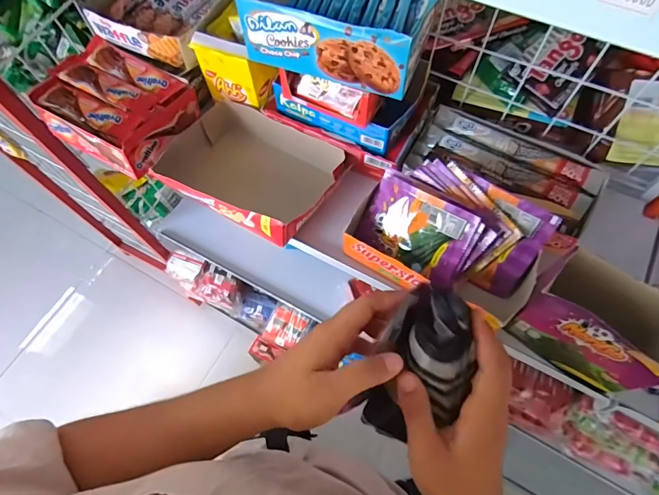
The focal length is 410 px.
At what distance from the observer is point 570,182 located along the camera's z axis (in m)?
0.543

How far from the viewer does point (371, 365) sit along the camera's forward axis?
28.5cm

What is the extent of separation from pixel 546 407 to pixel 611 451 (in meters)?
0.148

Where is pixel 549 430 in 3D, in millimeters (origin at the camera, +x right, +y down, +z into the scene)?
(402, 333, 742)

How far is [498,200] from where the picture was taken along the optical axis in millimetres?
474

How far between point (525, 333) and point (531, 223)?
124 millimetres

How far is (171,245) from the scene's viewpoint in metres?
1.115

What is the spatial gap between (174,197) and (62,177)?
33.0cm

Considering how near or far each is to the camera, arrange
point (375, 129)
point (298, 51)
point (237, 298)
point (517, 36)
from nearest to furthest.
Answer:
point (298, 51) → point (375, 129) → point (517, 36) → point (237, 298)

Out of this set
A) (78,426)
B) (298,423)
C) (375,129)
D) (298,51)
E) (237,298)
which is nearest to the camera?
(298,423)

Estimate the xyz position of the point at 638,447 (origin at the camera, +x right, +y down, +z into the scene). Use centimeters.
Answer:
(52.7, 34.1, 69.4)

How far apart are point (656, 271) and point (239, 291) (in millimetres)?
924

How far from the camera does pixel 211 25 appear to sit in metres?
0.560

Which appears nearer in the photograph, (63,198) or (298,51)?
(298,51)

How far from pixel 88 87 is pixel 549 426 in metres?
0.924

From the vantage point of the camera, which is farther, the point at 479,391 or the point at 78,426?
the point at 78,426

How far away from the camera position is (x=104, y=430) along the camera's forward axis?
32.4cm

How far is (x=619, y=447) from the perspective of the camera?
716mm

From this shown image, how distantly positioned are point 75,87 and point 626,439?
1.027 metres

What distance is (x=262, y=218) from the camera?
0.496 meters

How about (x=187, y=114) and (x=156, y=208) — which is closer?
(x=187, y=114)

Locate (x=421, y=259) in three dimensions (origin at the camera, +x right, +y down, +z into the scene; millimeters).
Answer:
(111, 15, 491)

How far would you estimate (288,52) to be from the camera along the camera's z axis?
45.0 centimetres
